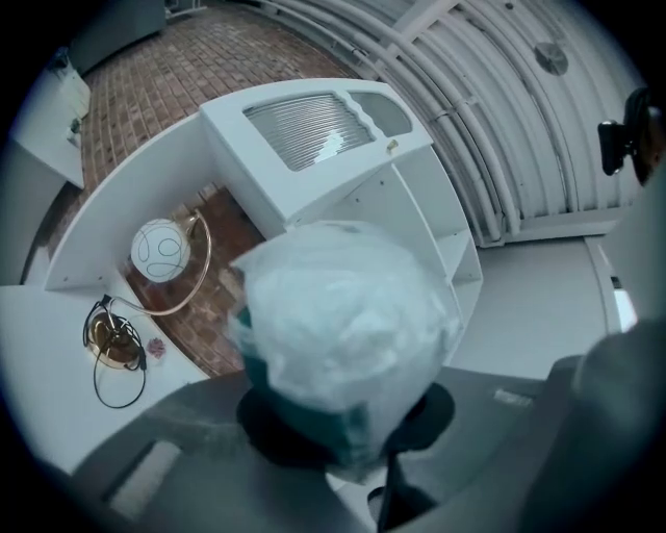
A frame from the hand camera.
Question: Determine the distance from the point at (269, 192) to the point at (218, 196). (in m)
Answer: 0.375 m

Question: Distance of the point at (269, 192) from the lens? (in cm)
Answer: 20.3 cm

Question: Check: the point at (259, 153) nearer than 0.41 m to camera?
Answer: Yes

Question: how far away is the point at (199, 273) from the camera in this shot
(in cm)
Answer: 39.0 cm

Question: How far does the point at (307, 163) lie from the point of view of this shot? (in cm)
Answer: 23.3 cm

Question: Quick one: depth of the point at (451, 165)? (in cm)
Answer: 81.9 cm

